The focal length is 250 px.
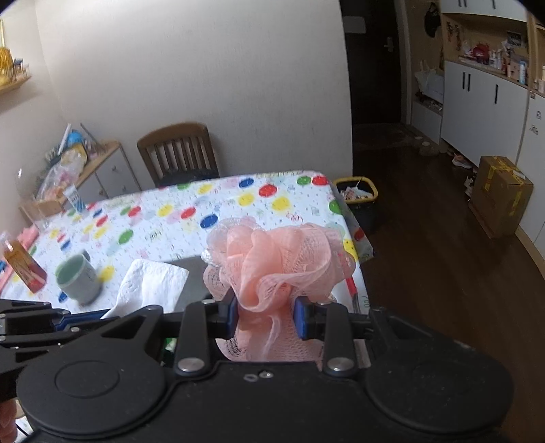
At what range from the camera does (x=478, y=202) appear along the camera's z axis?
1255 mm

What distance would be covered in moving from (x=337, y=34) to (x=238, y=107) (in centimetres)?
61.0

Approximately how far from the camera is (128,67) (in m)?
0.938

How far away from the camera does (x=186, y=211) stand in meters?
0.573

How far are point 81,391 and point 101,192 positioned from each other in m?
1.292

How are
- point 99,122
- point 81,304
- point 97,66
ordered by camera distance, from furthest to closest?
point 99,122
point 97,66
point 81,304

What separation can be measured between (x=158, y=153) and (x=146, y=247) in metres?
0.960

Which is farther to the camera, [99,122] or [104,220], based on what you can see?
[99,122]

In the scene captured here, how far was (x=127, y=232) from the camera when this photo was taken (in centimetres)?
56.0

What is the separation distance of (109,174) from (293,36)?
113.2 centimetres

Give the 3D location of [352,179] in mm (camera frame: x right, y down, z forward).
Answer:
(477, -296, 1352)

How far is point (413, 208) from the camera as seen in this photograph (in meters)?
1.511

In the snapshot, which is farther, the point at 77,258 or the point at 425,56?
the point at 425,56

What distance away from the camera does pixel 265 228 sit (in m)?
0.485

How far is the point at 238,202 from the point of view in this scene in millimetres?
561

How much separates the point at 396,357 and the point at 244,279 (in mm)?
79

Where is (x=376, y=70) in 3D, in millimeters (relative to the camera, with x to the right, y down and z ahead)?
(1185, -1764, 2167)

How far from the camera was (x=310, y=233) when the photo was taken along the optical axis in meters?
0.134

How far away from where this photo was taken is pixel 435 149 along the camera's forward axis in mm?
1955

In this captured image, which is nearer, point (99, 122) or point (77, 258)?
point (77, 258)

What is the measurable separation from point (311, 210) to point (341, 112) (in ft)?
2.960

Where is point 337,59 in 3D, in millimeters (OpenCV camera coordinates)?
(329, -815, 965)

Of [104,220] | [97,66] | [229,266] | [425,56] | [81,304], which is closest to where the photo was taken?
[229,266]
